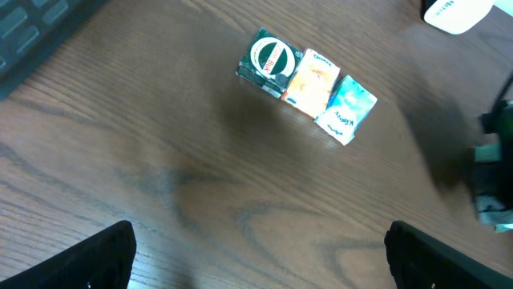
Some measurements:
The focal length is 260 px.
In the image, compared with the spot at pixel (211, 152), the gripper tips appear lower.
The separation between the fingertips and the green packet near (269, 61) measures 249 millimetres.
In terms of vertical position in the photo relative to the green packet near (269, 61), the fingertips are further down.
